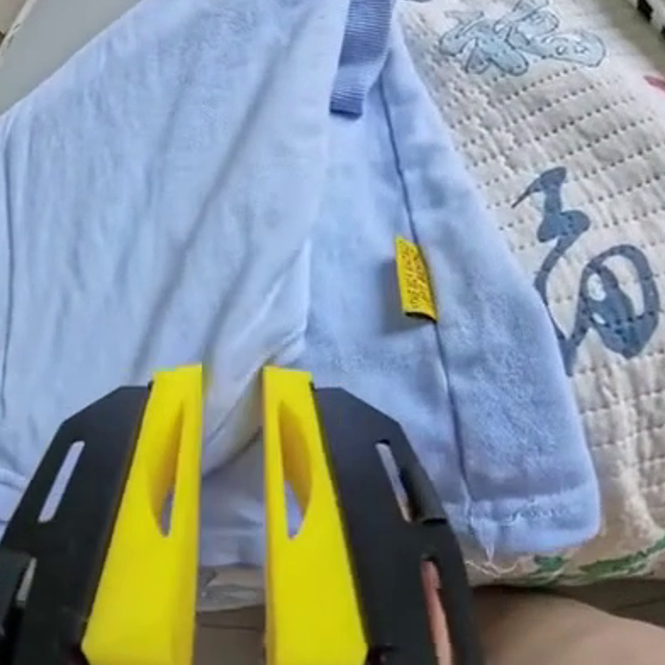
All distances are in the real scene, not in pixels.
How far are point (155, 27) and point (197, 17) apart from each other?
46 millimetres

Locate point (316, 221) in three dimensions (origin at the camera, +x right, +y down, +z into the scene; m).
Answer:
(-0.008, -0.063, 0.273)

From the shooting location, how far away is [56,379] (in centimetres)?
31.5

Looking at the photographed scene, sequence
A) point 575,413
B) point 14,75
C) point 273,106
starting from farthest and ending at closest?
1. point 14,75
2. point 273,106
3. point 575,413

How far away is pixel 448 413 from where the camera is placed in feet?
0.725

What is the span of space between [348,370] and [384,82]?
21.7 cm

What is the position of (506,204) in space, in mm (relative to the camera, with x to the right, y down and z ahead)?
(101, -74, 270)

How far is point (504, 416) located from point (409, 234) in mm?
112

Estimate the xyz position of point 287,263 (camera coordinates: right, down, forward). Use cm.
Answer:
(-2.4, -3.8, 26.3)

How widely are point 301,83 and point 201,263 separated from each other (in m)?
0.133

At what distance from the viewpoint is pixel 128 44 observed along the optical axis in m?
0.363

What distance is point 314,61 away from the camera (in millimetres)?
292

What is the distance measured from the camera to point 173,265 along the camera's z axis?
0.994 ft

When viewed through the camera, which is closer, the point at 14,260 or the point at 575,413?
the point at 575,413

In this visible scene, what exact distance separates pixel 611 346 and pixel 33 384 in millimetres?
382

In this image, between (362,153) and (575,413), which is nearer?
(575,413)

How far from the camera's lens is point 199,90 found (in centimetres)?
32.6

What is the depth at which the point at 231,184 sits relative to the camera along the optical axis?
0.296 m

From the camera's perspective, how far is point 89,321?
12.71 inches

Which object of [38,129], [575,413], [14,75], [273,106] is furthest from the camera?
[14,75]

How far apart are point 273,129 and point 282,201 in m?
0.055

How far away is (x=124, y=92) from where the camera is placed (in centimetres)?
35.7

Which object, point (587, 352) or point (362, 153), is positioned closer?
point (587, 352)
